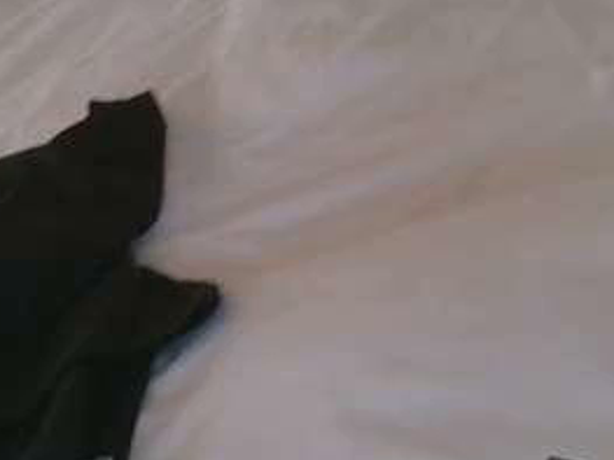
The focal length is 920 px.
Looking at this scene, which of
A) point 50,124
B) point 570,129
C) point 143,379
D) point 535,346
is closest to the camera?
point 535,346

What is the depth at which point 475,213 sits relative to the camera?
1.469 feet

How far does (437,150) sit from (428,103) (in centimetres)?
6.5

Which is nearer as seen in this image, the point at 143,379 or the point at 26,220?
the point at 143,379

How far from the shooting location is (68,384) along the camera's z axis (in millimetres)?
410

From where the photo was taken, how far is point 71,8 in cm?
104.9

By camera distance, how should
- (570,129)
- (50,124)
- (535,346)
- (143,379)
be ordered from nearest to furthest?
1. (535,346)
2. (143,379)
3. (570,129)
4. (50,124)

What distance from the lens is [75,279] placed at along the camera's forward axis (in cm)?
49.9

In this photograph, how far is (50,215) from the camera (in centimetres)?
53.7

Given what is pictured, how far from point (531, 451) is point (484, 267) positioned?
4.26 inches

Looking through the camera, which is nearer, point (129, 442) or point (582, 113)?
point (129, 442)

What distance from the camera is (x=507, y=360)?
0.353m

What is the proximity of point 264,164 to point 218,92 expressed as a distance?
0.139 meters

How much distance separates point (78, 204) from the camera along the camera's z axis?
1.801 ft

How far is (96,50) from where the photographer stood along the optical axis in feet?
2.926

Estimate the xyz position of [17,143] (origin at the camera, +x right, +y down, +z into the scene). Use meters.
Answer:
(-0.235, -0.070, 0.740)

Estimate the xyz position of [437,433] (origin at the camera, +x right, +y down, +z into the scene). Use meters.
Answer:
(0.048, 0.075, 0.335)

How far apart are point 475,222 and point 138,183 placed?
0.755 feet

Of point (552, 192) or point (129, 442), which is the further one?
point (552, 192)

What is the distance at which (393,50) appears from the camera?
66.4 cm

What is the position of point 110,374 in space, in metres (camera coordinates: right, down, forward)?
(-0.091, 0.067, 0.419)

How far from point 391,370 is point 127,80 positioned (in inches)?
19.47

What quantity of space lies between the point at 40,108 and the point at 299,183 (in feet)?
1.141
